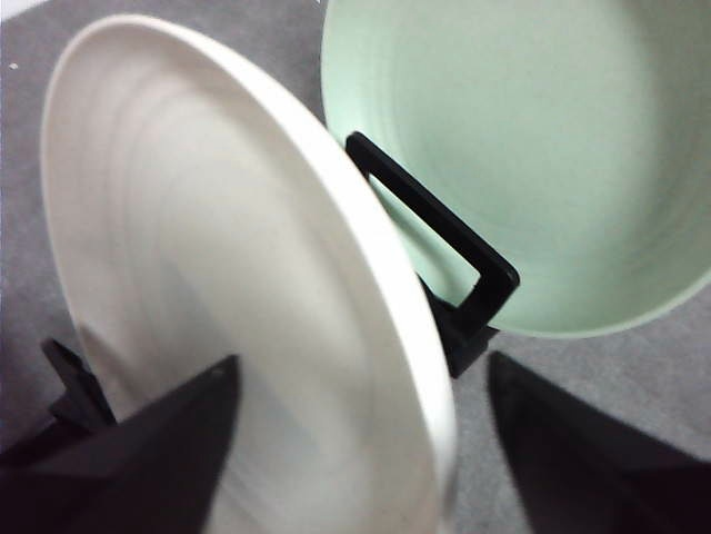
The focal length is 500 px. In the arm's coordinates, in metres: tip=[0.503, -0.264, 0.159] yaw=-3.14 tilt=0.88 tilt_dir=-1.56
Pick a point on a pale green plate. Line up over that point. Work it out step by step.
Pale green plate: at (553, 119)
Going straight down, the gripper lands at: (363, 369)
Error right in the picture: about 0.079 m
Error up in the picture: about 0.117 m
Picture right, in the arm's axes = (cos(yaw), sin(yaw)) = (cos(-3.14), sin(-3.14)) = (-1.000, -0.002)
Picture up, in the arm's axes = (-sin(yaw), cos(yaw)) = (0.002, -1.000)
Move = error right * picture right + error up * picture up = 0.079 * (-1.000, -0.002) + 0.117 * (0.002, -1.000) = (-0.079, -0.117) m
New position = tip + move = (0.503, -0.264) + (-0.079, -0.117) = (0.424, -0.381) m
Distance to move = sqrt((-0.079)^2 + (-0.117)^2) = 0.141 m
Lined up before the move (within 0.02 m)? 0.141 >= 0.02, so no
